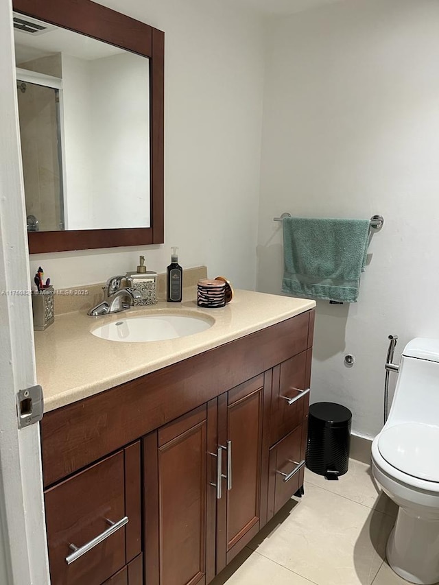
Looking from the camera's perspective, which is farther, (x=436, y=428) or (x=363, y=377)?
(x=363, y=377)

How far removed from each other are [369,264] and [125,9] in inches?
57.2

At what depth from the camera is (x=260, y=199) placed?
2.45m

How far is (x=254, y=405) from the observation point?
1561mm

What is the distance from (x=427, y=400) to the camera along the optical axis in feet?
6.25

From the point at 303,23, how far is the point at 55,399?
82.6 inches

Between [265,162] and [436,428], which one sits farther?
[265,162]

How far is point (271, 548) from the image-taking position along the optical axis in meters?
1.76

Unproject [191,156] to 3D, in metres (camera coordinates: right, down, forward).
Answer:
(-0.12, -0.58, 1.97)

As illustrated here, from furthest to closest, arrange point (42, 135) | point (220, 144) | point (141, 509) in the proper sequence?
point (220, 144), point (42, 135), point (141, 509)

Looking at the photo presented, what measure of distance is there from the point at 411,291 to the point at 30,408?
1.80 meters

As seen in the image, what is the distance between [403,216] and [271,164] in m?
0.72

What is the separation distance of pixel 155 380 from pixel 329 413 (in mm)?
1338

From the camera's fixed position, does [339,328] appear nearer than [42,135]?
No

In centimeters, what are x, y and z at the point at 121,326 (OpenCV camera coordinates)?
(-33, 11, 157)

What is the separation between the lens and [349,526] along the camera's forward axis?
6.20 ft

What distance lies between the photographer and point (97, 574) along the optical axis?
3.47 feet

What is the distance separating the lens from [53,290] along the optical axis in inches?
58.8

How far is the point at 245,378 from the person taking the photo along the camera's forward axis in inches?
58.4

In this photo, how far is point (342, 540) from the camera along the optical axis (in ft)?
5.94

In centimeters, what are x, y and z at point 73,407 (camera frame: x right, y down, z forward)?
(-30, 23, 95)

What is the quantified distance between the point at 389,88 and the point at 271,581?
6.61 feet

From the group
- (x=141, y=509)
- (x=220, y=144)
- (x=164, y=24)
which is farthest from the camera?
(x=220, y=144)
